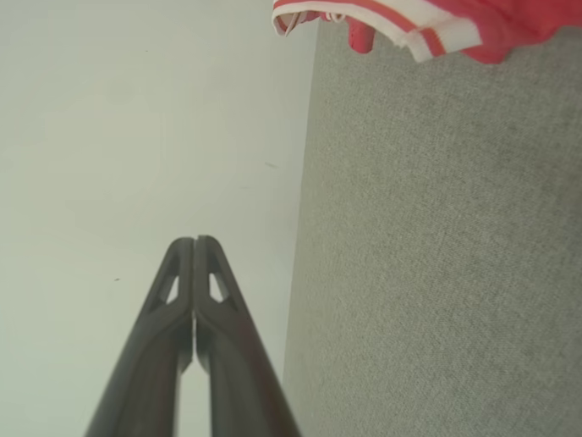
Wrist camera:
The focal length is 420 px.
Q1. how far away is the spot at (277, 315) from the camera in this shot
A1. 26.4 in.

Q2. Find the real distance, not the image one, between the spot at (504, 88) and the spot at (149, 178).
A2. 17.7 in.

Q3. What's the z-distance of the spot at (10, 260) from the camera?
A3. 21.2 in.

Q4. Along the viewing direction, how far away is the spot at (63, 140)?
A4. 19.8 in.

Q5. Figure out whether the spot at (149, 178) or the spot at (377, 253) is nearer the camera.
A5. The spot at (377, 253).

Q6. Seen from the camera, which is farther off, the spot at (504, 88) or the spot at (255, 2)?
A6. The spot at (255, 2).

